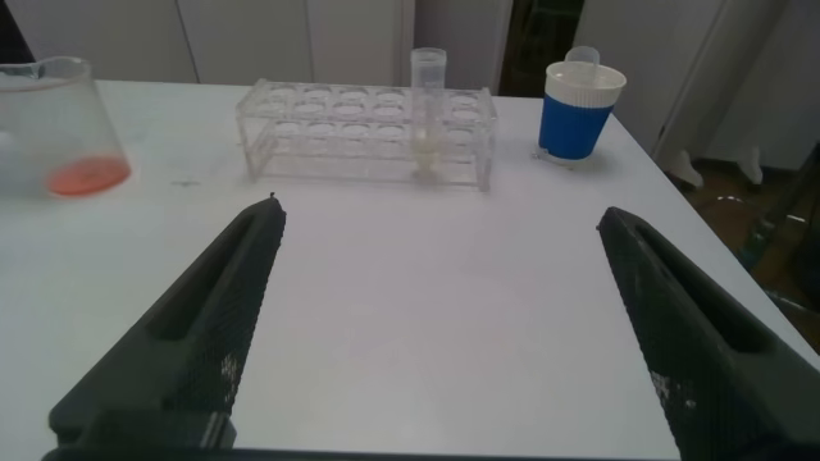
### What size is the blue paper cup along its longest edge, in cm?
Approx. 9.8 cm

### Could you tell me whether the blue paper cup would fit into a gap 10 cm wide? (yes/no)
Yes

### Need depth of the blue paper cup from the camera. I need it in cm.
Approx. 40.8 cm

